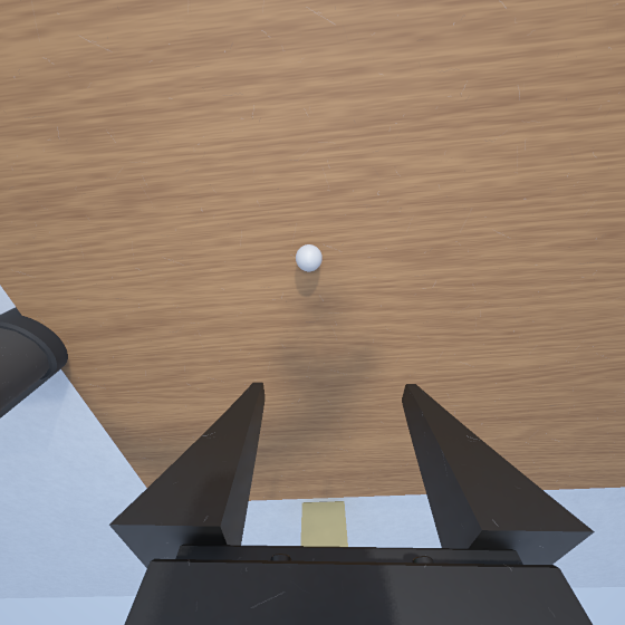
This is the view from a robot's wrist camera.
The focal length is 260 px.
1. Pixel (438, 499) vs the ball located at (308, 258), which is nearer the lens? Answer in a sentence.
Comparing pixel (438, 499) and the ball located at (308, 258), the smaller distance from the camera belongs to pixel (438, 499).
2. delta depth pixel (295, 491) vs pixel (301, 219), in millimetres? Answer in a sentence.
In this image, pixel (295, 491) is behind pixel (301, 219) by roughly 242 mm.
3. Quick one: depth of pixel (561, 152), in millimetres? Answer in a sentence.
The camera depth at pixel (561, 152) is 228 mm.
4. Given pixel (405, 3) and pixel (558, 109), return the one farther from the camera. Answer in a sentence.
Of pixel (405, 3) and pixel (558, 109), the one farther from the camera is pixel (558, 109).
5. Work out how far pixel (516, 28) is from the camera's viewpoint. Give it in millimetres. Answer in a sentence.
Seen from the camera, pixel (516, 28) lies at a depth of 191 mm.
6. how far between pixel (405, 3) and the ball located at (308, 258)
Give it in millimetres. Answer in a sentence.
Pixel (405, 3) and the ball located at (308, 258) are 190 mm apart.
